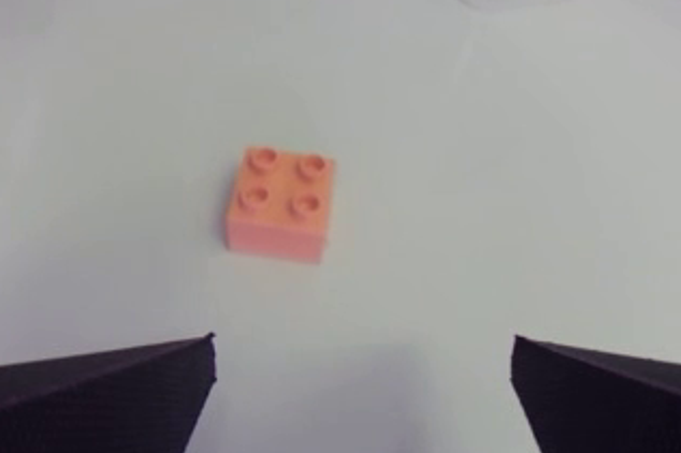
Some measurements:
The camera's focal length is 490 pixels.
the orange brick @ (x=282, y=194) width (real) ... 1.2 in
